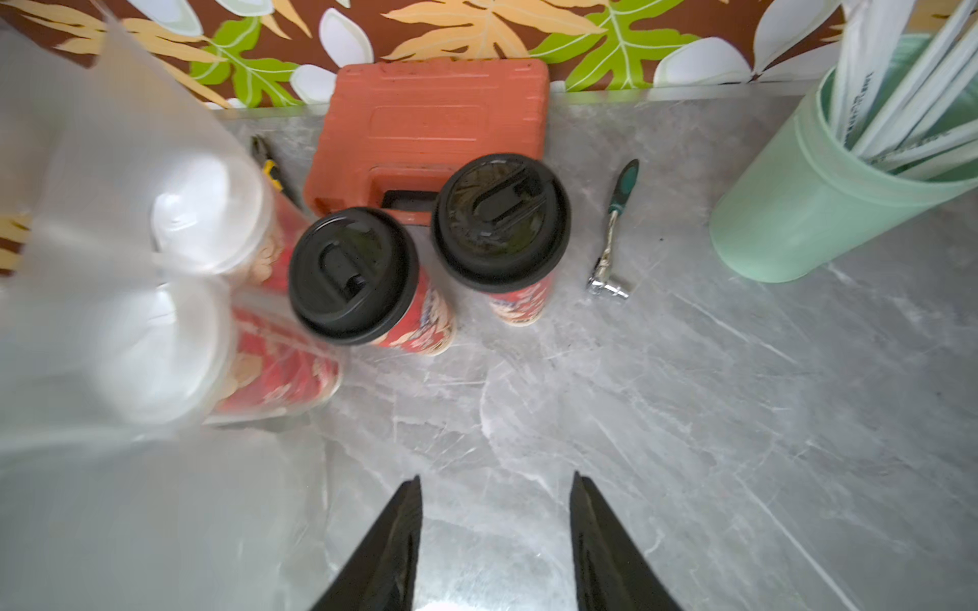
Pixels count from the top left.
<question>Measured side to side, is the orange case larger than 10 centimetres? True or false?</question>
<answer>true</answer>
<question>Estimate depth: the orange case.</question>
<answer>about 39 centimetres</answer>
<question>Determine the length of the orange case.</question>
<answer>about 26 centimetres</answer>
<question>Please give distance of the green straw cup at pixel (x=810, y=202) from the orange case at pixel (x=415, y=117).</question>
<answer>about 37 centimetres</answer>
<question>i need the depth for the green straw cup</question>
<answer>about 24 centimetres</answer>
